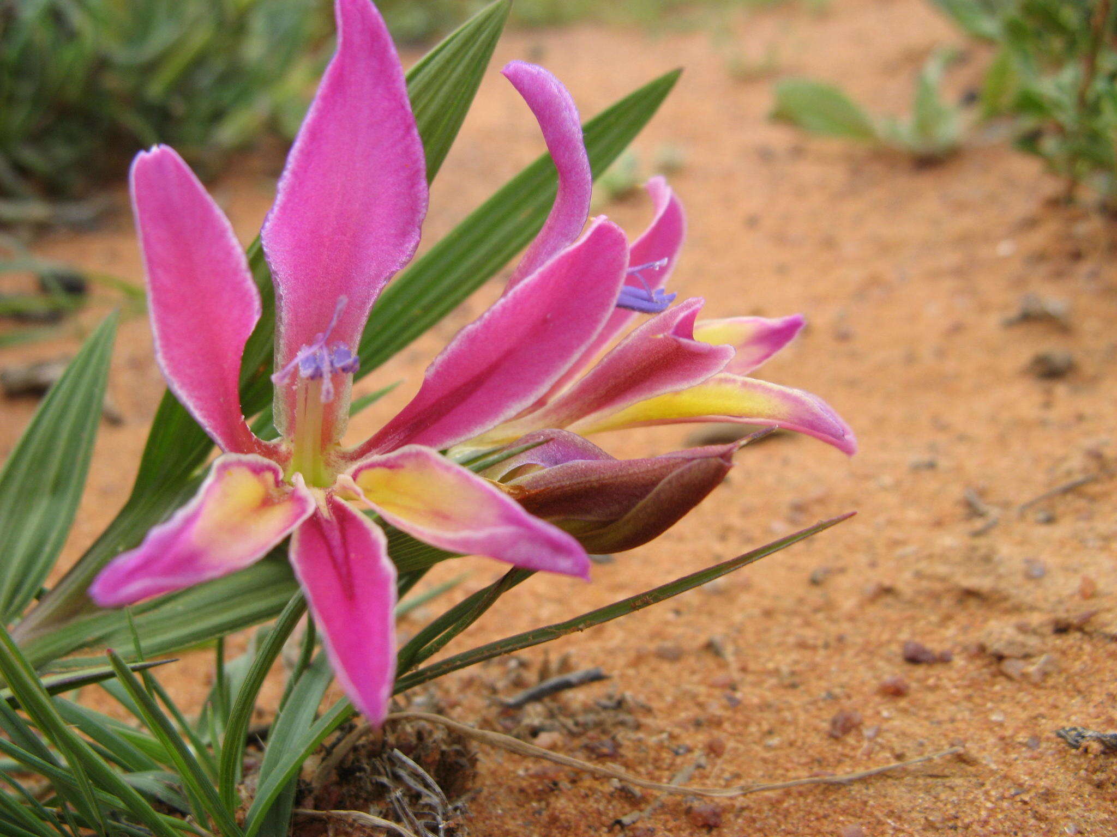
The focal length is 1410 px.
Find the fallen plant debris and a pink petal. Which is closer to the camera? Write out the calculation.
Fallen plant debris: at (649, 783), depth: about 18.9 cm
Pink petal: at (194, 295), depth: about 15.9 cm
Compare the depths: 15.9 < 18.9
Answer: pink petal
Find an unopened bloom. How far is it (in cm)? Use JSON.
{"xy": [609, 488], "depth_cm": 16.8}
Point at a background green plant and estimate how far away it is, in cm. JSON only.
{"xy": [879, 131], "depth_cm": 49.4}
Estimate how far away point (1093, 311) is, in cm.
35.7
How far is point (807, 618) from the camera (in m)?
0.256
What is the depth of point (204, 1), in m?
0.523
